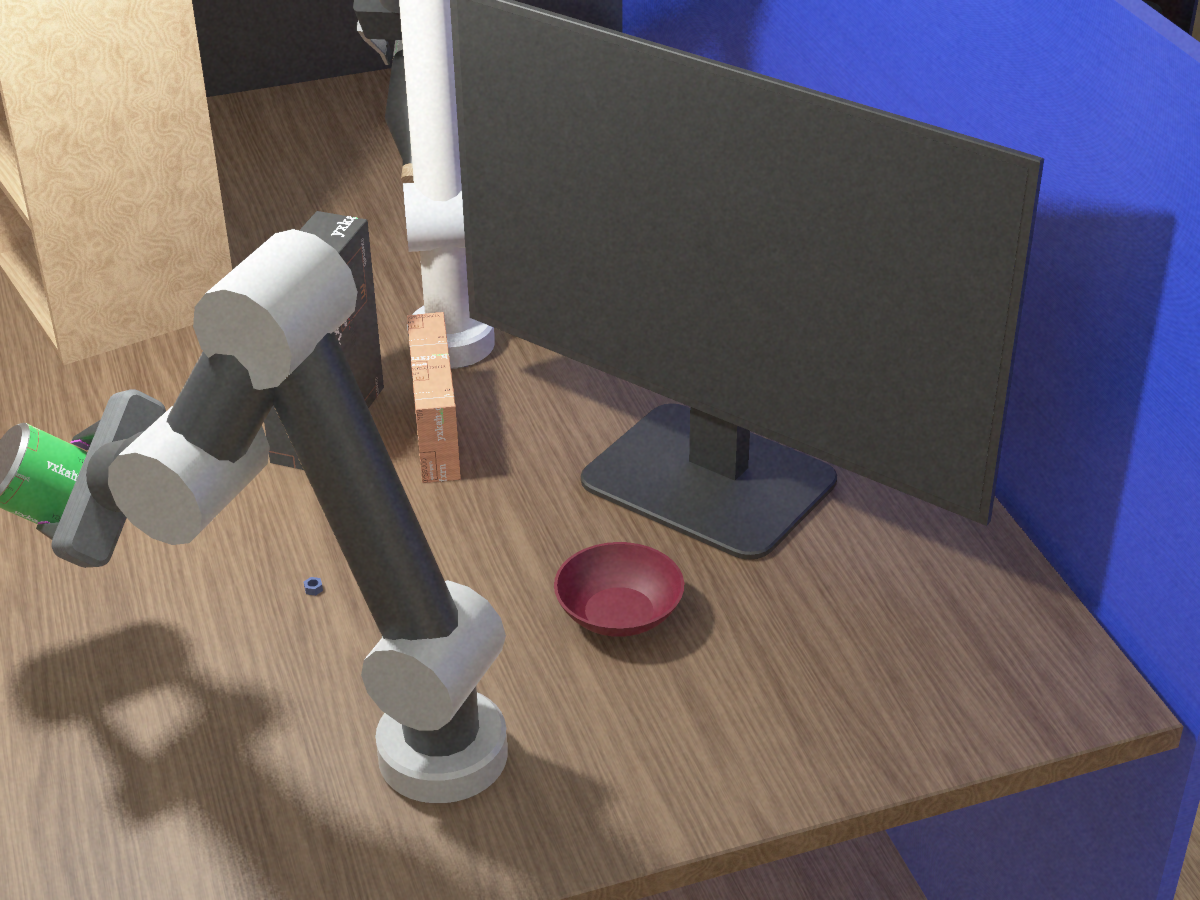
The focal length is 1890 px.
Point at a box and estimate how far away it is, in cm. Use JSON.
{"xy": [433, 398], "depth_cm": 186.5}
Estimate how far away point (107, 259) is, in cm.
204.2
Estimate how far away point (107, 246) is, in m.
2.034
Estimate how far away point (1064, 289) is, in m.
1.689
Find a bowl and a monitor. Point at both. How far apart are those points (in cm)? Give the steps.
Bowl: pixel (619, 588), depth ≈ 177.2 cm
Monitor: pixel (742, 270), depth ≈ 172.8 cm
Difference in the image plane ≈ 31.4 cm
Depth difference = 177.2 − 172.8 = 4.4 cm
Total distance = √(difference in the image plane² + depth difference²) = √(31.4² + 4.4²) = 31.7 cm
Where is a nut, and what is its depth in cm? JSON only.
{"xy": [314, 583], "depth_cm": 178.3}
